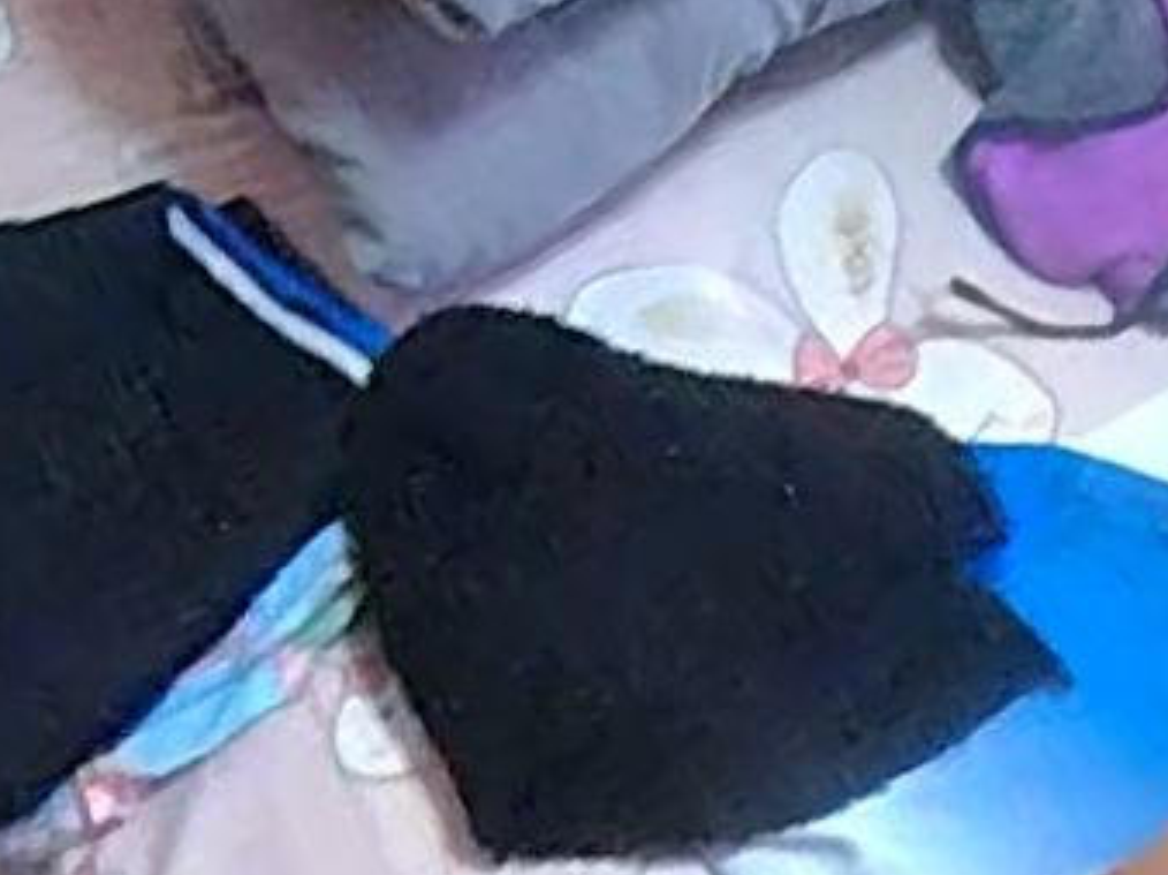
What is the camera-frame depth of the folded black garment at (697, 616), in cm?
87.5
